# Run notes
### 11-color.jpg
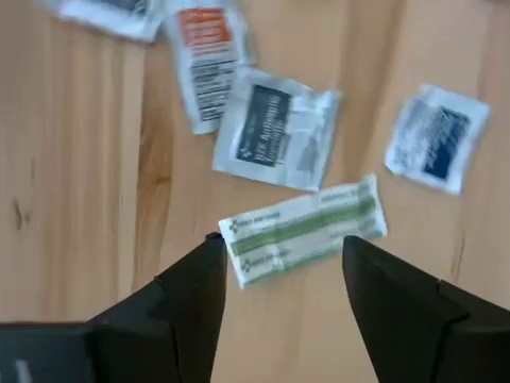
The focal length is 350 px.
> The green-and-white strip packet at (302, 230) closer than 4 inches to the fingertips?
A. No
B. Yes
B
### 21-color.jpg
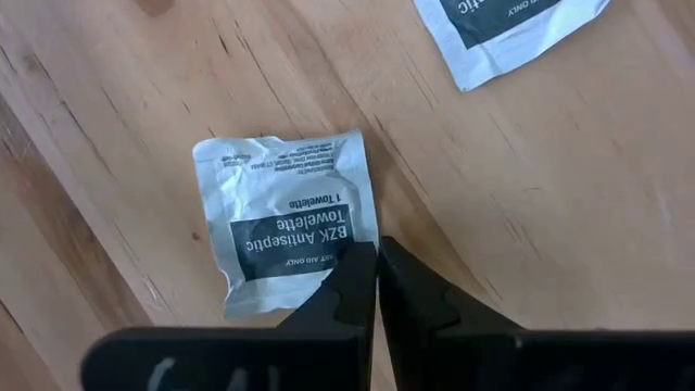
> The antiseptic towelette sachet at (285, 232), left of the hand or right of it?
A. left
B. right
A
